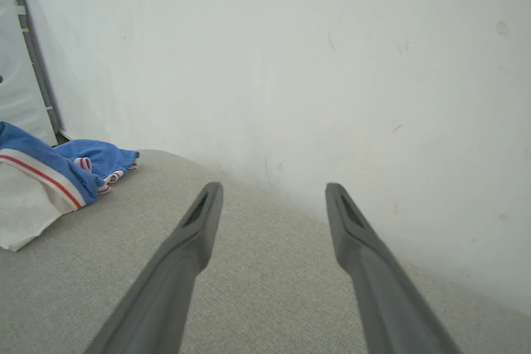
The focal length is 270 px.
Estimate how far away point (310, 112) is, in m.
0.449
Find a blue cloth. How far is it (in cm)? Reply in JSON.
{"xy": [111, 159], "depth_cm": 44.9}
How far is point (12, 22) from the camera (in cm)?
110.6
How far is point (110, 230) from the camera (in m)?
0.319
